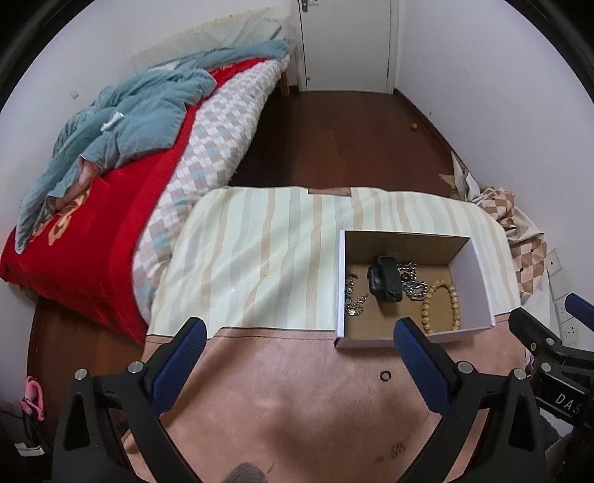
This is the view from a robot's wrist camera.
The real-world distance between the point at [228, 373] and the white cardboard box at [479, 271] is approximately 13 in.
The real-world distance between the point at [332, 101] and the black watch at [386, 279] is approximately 76 in.
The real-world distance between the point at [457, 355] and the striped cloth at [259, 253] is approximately 12 in.
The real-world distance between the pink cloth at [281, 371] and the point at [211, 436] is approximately 5 in.
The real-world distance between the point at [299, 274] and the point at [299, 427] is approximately 7 in.
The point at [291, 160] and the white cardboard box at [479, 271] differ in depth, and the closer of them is the white cardboard box at [479, 271].
